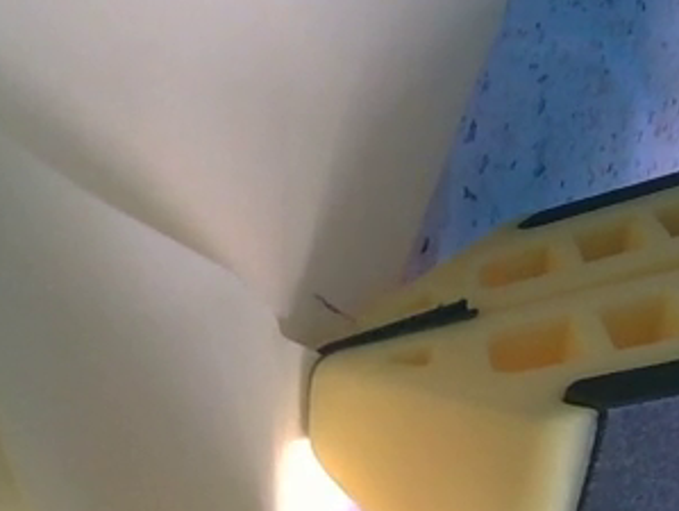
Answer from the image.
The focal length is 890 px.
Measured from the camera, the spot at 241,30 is 10 cm away.
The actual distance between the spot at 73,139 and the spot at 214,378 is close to 4 cm.
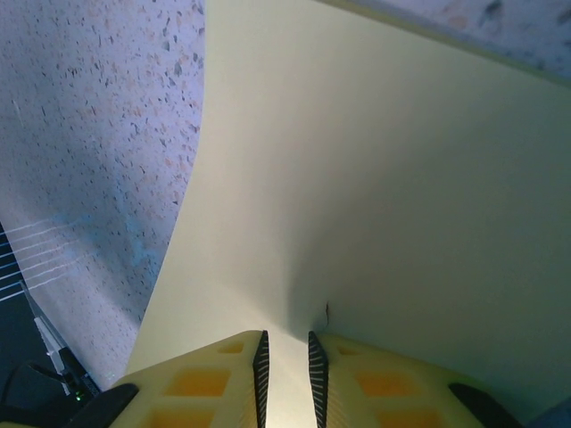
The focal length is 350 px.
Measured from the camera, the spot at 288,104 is 7 cm away.
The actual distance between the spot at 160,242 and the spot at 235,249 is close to 5 cm.
